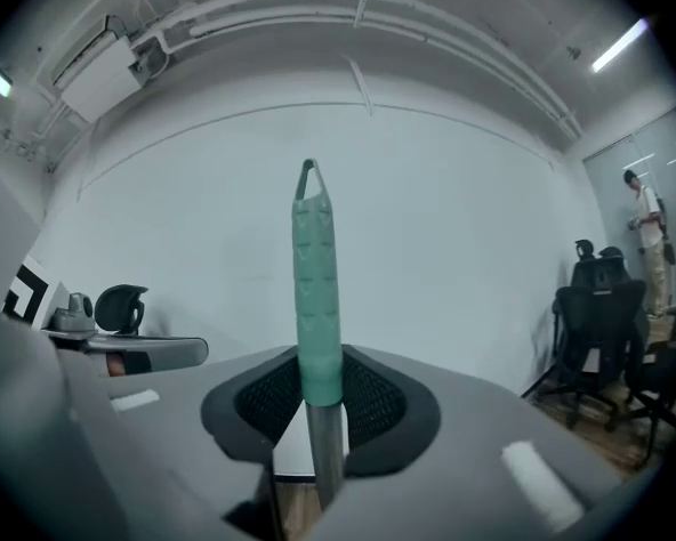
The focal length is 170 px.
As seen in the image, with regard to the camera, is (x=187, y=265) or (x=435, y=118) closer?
(x=187, y=265)

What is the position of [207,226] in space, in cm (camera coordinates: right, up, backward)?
(-61.1, 20.3, -66.8)

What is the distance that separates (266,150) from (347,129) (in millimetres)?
455

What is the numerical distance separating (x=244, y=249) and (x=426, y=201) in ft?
2.956

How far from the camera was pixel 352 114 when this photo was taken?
0.798m

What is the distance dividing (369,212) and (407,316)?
494mm

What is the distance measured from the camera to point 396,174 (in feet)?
2.598

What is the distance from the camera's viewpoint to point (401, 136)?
82.1cm

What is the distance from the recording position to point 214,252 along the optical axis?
665mm

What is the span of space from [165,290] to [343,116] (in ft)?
4.413

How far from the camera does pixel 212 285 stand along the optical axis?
655 millimetres

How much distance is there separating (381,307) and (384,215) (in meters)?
0.414

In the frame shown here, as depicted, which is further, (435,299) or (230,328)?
(435,299)

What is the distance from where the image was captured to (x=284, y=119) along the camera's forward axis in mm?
748

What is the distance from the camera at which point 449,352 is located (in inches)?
29.56

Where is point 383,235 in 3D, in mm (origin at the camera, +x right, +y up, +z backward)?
(202, 154, -755)

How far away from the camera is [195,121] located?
68.0cm

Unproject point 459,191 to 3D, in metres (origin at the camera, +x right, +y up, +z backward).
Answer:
(0.702, 0.442, -0.831)

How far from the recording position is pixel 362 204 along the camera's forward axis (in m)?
0.756

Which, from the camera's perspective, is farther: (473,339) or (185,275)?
(473,339)

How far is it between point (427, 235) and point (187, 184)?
4.153 feet
